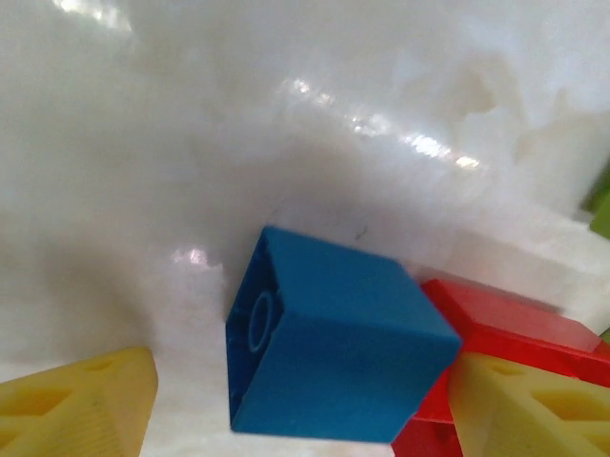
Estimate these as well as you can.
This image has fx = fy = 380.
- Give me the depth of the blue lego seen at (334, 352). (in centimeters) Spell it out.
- seven centimetres
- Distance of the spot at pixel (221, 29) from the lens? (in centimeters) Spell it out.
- seven centimetres
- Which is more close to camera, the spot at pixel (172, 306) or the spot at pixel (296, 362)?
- the spot at pixel (296, 362)
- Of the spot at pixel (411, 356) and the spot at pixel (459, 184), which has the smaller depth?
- the spot at pixel (411, 356)
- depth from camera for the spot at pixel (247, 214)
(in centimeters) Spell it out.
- nine centimetres
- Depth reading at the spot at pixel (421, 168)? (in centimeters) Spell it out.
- nine centimetres
